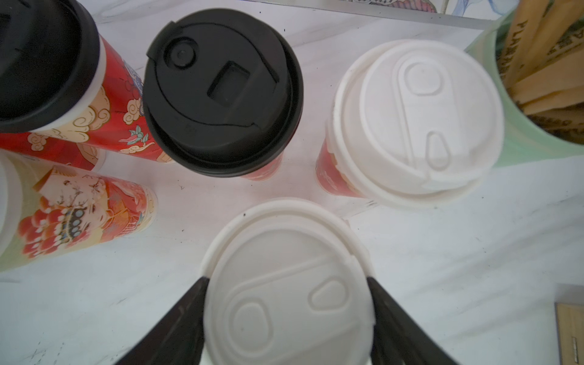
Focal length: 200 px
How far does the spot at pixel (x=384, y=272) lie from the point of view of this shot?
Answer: 10.2 inches
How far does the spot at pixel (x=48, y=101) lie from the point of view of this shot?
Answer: 4.4 inches
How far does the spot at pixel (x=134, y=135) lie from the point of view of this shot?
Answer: 7.1 inches
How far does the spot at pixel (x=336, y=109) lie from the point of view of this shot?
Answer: 4.3 inches
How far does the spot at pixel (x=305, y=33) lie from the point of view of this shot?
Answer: 12.1 inches
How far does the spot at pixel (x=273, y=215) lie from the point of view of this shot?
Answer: 3.7 inches
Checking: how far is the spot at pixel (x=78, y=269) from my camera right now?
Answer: 10.2 inches
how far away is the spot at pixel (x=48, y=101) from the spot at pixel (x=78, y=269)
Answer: 9.8 inches
